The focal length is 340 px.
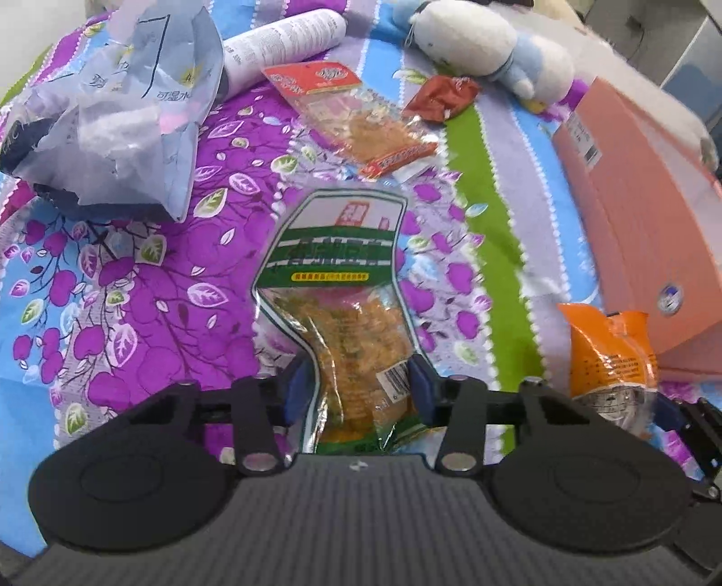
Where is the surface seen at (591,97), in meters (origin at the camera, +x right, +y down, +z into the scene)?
(0.265, -0.212, 0.276)

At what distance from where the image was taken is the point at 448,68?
36.9 cm

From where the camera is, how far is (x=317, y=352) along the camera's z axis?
0.459 ft

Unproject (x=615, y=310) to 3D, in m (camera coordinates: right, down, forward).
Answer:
(0.220, 0.025, 0.231)

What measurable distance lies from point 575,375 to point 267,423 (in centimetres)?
16.9

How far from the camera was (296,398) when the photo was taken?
10.5cm

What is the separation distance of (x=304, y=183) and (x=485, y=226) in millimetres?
142

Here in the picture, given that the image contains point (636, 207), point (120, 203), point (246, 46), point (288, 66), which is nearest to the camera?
point (120, 203)

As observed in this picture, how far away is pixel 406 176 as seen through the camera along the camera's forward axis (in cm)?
26.5

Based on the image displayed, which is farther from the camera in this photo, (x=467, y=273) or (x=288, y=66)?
(x=288, y=66)

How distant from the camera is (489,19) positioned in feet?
0.993

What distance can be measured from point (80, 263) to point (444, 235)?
0.827 ft

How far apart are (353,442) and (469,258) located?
0.497 ft

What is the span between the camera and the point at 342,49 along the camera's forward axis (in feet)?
1.163

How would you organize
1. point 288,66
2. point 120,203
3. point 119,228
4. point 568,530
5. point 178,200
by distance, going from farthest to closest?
point 288,66 > point 119,228 > point 178,200 > point 120,203 > point 568,530

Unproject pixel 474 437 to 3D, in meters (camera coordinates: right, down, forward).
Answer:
(0.026, 0.036, 0.069)

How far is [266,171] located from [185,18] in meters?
0.167

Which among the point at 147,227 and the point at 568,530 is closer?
the point at 568,530

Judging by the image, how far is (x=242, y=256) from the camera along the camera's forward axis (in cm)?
18.9

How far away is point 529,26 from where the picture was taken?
1.737 feet

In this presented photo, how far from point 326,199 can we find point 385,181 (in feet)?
0.397

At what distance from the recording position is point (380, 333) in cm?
15.3
